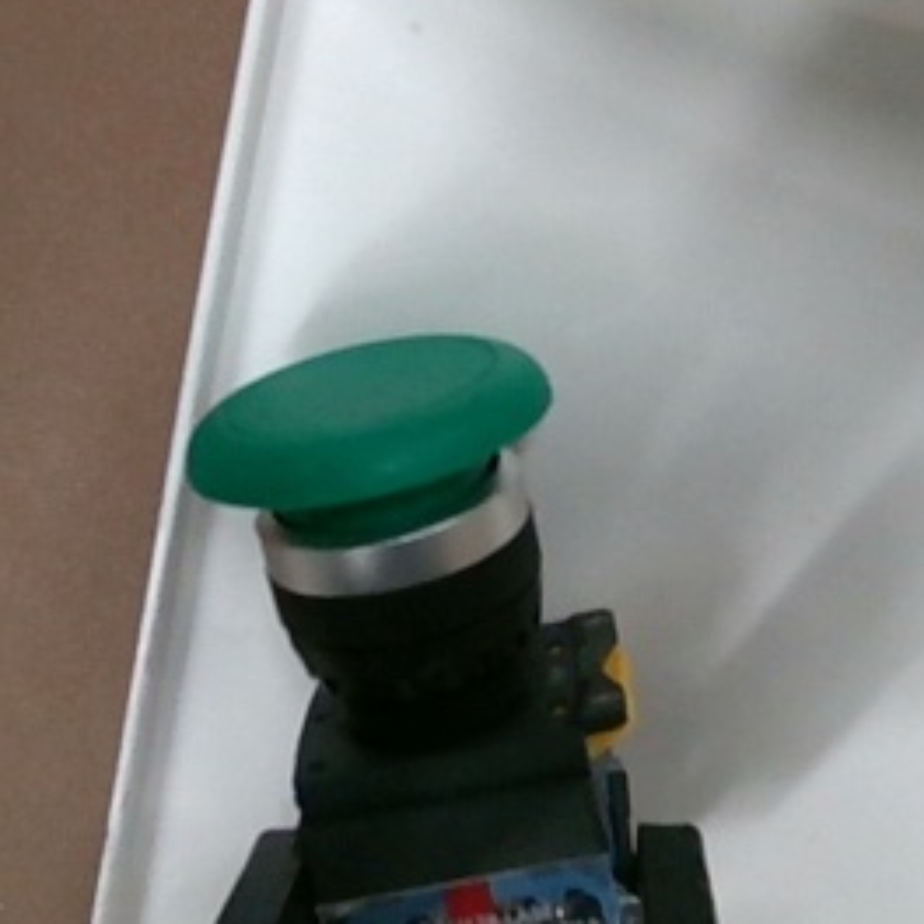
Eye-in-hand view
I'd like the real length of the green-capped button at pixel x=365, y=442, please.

0.036 metres

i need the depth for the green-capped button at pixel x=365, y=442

0.131 metres

